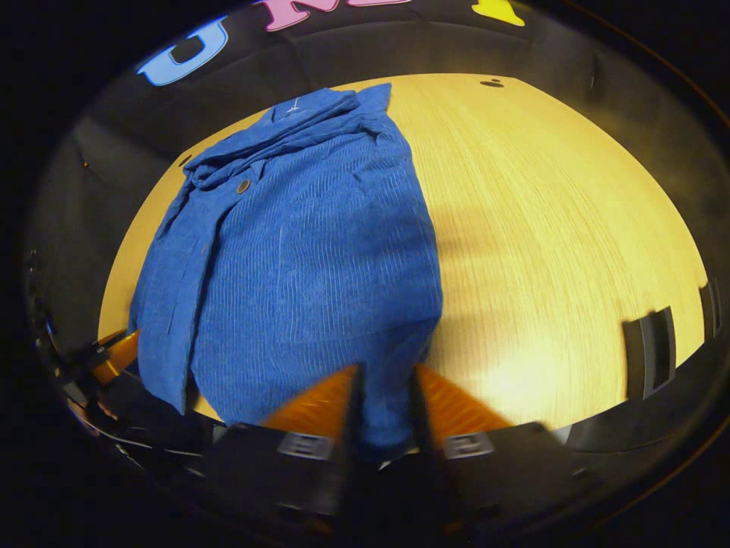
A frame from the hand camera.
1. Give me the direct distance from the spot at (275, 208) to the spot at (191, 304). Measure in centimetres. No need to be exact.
About 13 centimetres.
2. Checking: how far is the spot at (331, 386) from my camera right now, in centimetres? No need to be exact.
About 11 centimetres.
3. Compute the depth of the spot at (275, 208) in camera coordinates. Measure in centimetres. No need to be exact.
About 22 centimetres.
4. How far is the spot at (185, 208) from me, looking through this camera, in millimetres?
About 293 millimetres.
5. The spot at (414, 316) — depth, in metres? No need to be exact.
About 0.15 metres.
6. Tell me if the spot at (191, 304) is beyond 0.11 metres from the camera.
Yes.
